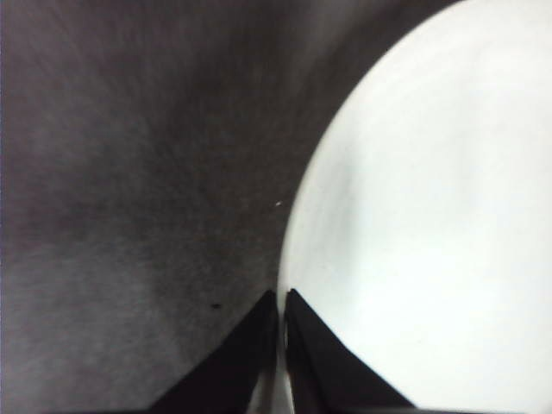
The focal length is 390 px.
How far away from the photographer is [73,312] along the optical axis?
0.15 meters

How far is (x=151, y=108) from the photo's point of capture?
0.490ft

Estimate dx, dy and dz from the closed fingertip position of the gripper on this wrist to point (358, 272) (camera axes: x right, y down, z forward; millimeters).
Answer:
(27, -6, 23)

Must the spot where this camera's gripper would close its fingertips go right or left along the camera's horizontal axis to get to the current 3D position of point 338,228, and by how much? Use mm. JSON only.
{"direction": "right", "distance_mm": 19}

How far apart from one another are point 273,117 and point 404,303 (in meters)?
0.09

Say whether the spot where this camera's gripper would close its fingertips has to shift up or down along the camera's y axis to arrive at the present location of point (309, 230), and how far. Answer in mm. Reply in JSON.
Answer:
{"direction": "up", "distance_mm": 21}

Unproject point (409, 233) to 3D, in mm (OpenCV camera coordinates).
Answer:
(49, 10, 150)

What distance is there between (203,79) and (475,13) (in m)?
0.10

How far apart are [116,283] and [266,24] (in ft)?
0.38

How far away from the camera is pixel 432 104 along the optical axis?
0.465 feet

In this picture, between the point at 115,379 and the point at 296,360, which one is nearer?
the point at 296,360

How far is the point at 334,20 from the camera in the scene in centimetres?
15.6

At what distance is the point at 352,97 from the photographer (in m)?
0.13

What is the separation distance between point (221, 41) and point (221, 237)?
7.6 centimetres

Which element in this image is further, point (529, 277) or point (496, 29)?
point (529, 277)

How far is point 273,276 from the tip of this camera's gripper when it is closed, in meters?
0.04

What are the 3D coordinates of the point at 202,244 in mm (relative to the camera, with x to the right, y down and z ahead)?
(-32, 15, 157)

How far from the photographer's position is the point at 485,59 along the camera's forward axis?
14.1cm

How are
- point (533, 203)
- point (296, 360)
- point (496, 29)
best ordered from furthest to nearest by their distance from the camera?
point (533, 203) → point (496, 29) → point (296, 360)

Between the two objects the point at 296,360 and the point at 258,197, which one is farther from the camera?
the point at 258,197

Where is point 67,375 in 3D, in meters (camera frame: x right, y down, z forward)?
(-0.083, 0.065, 0.153)

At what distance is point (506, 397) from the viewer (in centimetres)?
17.9

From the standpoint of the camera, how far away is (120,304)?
0.15m

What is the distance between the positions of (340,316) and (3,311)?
12.6cm

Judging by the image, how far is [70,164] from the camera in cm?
14.7

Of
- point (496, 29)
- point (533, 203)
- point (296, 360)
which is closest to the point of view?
point (296, 360)

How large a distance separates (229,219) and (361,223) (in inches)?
2.05
